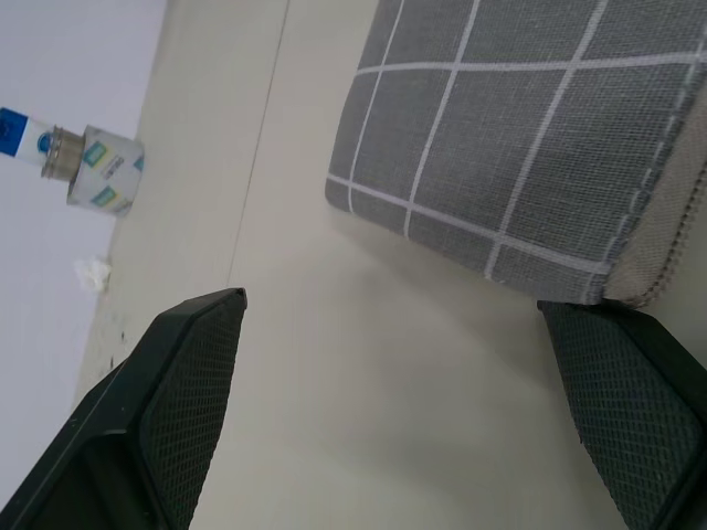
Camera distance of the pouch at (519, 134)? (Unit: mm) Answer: 86
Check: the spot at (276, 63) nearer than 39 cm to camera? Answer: Yes
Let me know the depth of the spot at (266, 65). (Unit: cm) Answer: 26.4
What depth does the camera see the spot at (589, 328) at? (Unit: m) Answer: 0.076
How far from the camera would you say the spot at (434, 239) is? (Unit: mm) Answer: 109
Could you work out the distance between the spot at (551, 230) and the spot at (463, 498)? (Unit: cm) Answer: 6.9
